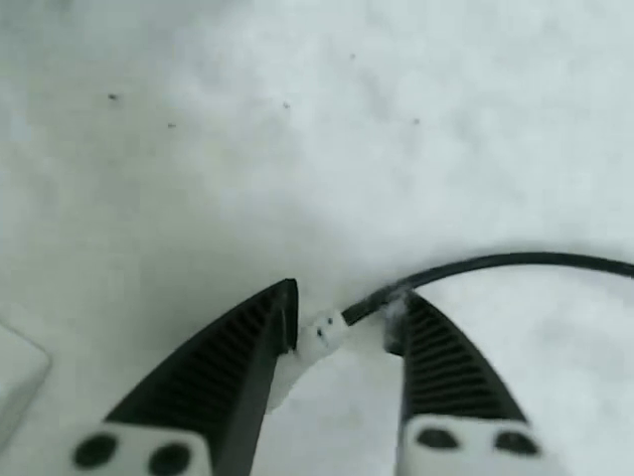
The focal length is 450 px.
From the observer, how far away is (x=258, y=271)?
117 mm

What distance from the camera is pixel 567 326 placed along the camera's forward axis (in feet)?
0.37

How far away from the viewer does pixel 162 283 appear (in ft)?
0.40

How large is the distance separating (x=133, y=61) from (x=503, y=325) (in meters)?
0.11

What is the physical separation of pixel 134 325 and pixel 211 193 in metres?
0.04

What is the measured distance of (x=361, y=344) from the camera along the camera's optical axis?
0.402 ft

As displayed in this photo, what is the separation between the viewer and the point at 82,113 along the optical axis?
4.22 inches

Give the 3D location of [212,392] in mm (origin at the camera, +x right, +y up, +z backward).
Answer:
(-21, -31, -90)

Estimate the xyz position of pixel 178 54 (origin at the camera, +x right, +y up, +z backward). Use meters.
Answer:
(-0.030, 0.040, -0.100)

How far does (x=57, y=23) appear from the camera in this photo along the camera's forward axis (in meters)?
0.10

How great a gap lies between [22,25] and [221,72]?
0.04 m

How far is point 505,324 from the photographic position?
0.12 meters

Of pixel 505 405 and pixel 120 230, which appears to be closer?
pixel 505 405

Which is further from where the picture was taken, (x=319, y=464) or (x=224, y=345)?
(x=319, y=464)

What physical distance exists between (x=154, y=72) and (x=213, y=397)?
0.232ft

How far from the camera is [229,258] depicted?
4.59 inches

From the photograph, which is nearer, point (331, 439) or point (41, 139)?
point (41, 139)
